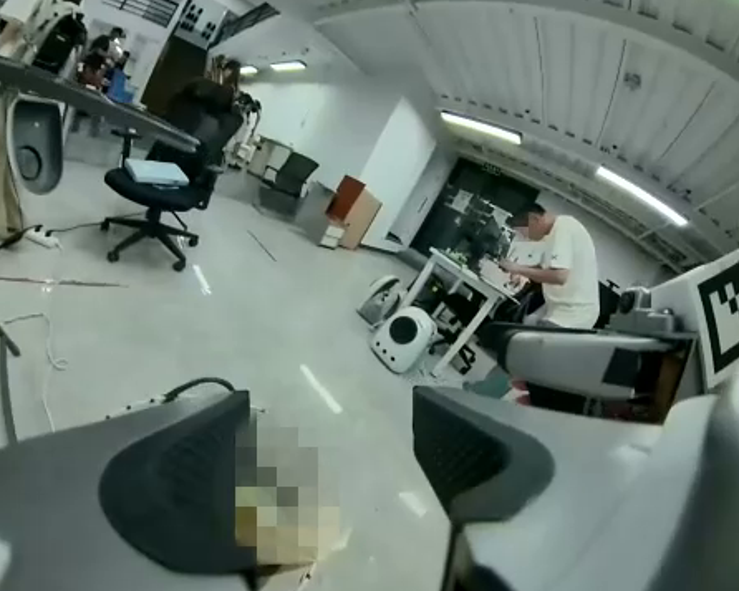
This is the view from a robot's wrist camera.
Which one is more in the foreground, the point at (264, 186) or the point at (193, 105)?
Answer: the point at (193, 105)
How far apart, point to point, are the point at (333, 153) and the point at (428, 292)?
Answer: 8.4 ft
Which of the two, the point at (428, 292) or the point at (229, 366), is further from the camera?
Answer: the point at (428, 292)
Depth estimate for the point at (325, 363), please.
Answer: 4.4 ft
